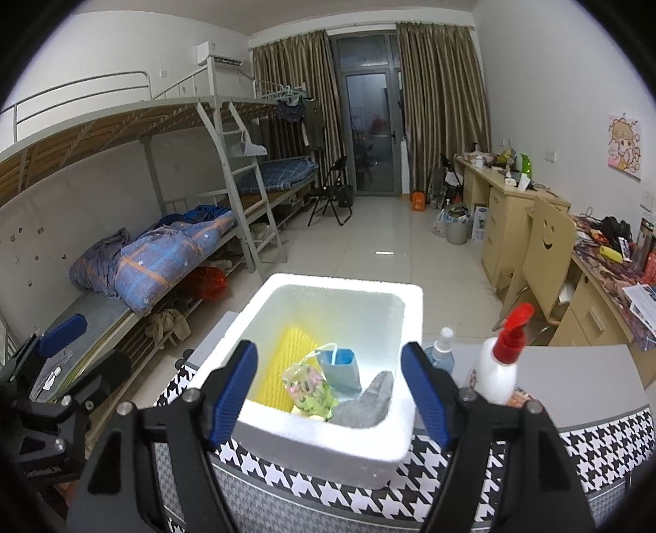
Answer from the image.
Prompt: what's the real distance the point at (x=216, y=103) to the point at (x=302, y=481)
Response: 6.6 feet

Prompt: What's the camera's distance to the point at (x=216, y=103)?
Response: 4.4 feet

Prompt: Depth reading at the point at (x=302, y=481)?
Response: 0.7 feet

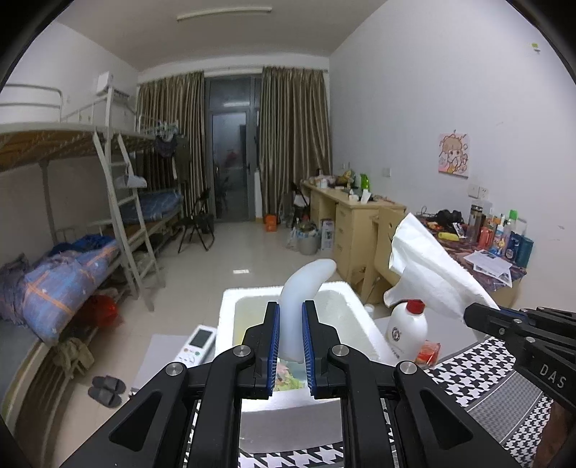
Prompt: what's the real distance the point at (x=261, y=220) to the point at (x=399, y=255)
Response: 12.2 feet

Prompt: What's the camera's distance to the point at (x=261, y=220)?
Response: 12.4 feet

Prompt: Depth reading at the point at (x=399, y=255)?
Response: 0.4 feet

